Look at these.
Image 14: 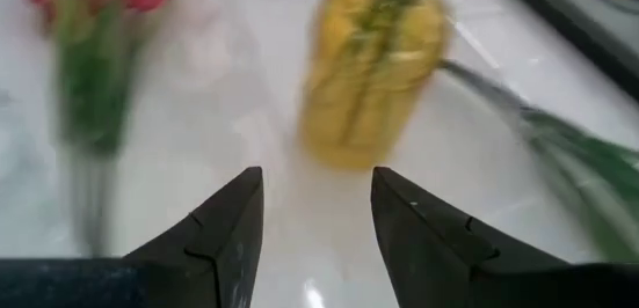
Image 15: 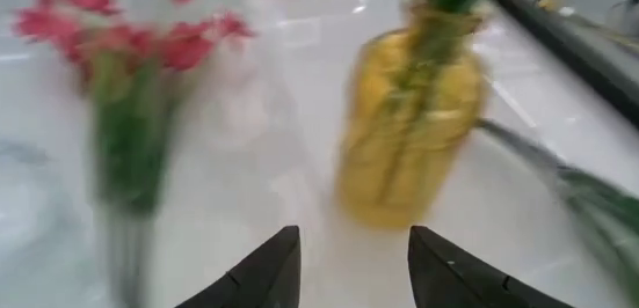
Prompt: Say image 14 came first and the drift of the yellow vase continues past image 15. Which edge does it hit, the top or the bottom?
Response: the bottom

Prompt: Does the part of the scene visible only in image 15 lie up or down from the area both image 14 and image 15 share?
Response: up

